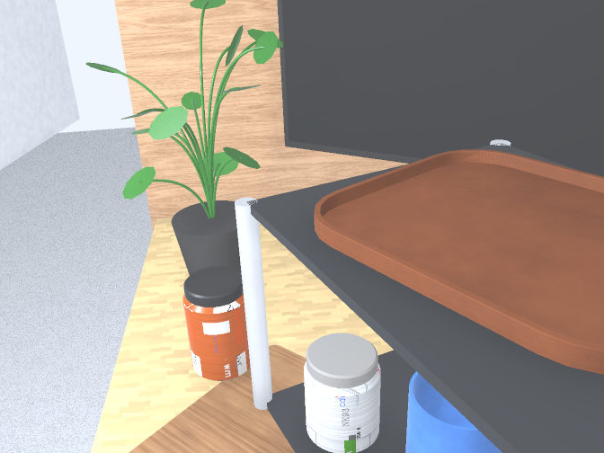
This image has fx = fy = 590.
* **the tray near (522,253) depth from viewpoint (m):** 0.439
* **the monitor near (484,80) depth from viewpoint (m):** 0.845
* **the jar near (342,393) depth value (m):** 0.542
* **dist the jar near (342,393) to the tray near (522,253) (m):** 0.209
